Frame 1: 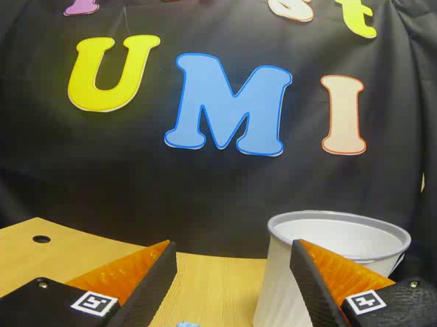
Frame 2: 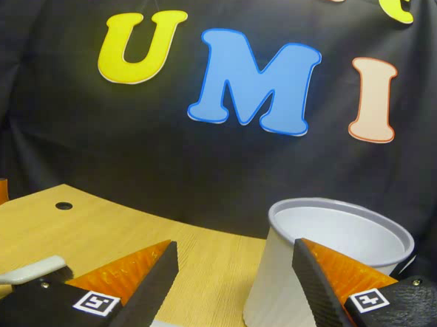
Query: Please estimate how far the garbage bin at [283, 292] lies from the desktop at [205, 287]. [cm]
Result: 23.3
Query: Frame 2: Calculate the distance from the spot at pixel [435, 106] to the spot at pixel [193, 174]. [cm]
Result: 82.8
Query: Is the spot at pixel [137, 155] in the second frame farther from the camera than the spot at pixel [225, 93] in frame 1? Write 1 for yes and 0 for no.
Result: 1
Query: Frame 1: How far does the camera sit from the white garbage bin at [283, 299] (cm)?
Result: 25.2
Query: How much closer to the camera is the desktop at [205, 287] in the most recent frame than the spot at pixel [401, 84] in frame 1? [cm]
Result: 18.3
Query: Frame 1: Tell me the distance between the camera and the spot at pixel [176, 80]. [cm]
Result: 59.2
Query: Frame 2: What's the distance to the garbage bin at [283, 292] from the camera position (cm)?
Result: 24.4
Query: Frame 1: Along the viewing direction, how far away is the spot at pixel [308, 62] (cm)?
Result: 60.8
